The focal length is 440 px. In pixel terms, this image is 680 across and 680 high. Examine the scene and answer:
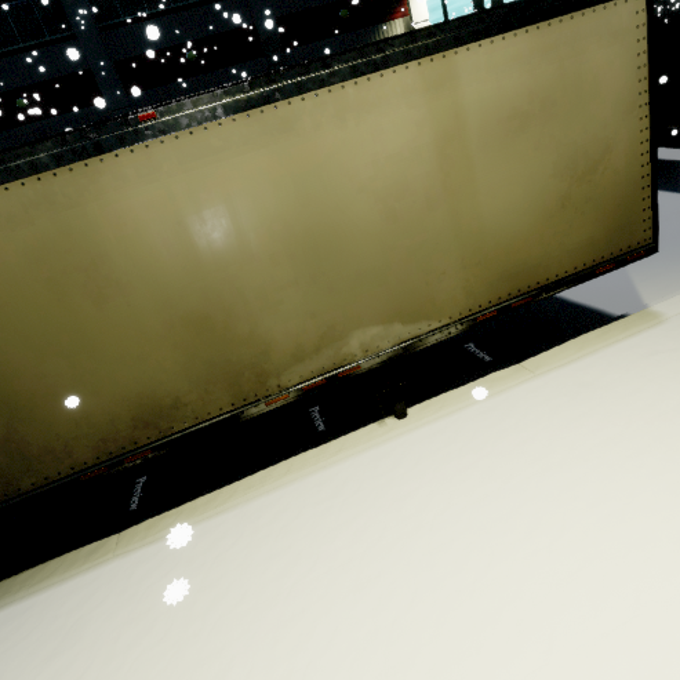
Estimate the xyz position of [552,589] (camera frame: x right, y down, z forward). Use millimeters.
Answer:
(1434, 1680, 3087)

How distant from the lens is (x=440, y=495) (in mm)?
4064

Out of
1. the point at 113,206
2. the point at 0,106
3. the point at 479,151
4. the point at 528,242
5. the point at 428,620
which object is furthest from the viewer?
the point at 0,106

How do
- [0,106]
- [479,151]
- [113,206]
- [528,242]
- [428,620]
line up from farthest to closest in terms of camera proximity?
[0,106] → [528,242] → [479,151] → [113,206] → [428,620]

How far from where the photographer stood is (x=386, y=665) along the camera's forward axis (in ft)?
9.75

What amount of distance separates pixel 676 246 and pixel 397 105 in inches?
268

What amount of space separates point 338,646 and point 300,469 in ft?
6.27

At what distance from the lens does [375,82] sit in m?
3.70

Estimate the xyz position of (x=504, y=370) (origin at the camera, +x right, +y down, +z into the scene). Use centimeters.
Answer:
(201, 36, 548)

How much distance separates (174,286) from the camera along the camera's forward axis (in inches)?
151

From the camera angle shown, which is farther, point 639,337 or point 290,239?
point 639,337

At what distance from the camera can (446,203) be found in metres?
4.24

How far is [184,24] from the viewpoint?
2012 centimetres

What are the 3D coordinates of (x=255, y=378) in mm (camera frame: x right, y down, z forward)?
(-827, 368, 4333)

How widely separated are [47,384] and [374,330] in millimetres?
3010

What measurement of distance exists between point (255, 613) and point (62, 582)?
2287 mm

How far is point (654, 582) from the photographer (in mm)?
2943

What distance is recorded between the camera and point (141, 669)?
342 cm

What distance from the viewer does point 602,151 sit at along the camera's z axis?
4491 mm

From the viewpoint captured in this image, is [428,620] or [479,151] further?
[479,151]

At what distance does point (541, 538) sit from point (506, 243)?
2758 millimetres

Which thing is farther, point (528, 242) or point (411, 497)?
point (528, 242)

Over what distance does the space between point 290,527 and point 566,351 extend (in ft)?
12.5
